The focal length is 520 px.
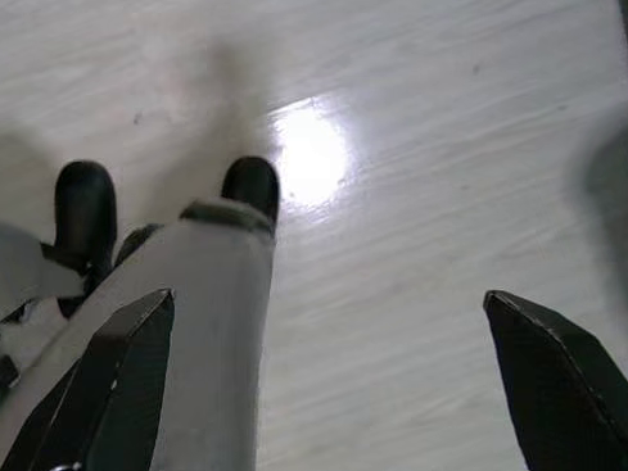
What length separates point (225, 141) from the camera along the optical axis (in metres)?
0.590

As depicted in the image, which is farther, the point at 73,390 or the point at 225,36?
the point at 225,36

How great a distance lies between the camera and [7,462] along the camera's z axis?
0.071 m

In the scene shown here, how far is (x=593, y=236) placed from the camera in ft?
2.117

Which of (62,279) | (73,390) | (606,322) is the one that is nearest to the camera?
(73,390)

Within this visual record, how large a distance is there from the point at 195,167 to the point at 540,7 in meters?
0.430

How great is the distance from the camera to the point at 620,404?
7.5 cm

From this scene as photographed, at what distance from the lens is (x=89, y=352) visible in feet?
0.272

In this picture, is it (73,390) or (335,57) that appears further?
(335,57)

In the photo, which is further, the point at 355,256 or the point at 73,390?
the point at 355,256

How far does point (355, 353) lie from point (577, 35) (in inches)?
17.85

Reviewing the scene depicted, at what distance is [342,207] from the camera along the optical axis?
61.2 centimetres

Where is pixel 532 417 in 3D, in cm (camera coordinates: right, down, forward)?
(3.8, 3.2, 9.3)

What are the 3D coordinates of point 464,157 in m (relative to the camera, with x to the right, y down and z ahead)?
(0.175, -0.091, 0.617)

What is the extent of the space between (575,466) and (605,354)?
1.8 centimetres

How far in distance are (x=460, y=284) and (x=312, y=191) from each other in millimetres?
215

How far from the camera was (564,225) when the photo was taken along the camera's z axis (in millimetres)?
640

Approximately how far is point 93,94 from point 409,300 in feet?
1.454

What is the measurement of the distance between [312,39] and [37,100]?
0.318 meters

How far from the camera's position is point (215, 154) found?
0.593 m

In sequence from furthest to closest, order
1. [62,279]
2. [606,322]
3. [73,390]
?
[606,322], [62,279], [73,390]

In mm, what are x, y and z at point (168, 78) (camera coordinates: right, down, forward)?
(-165, -178, 582)

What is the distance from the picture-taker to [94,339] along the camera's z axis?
87mm
